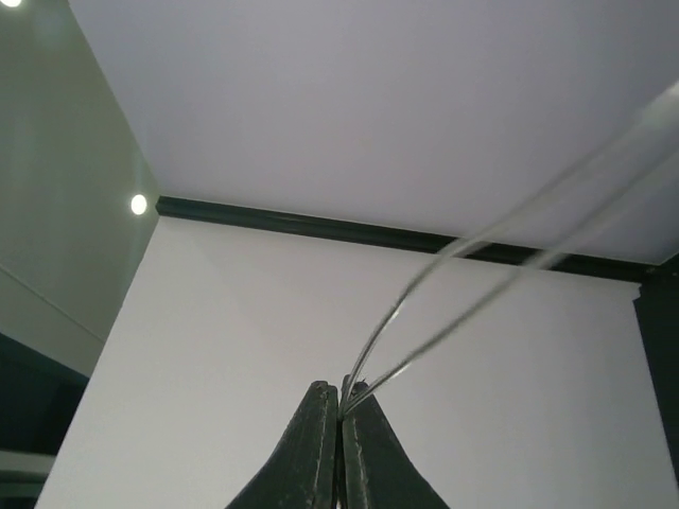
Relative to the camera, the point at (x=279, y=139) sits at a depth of 64.1 cm.
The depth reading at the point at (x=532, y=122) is 55.2 cm.
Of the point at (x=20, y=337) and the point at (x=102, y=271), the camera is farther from the point at (x=102, y=271).
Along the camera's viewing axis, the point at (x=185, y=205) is 79.3 cm out.
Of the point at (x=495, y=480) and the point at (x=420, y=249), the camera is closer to the point at (x=495, y=480).
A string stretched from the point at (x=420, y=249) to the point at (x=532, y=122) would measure 31.0 cm.
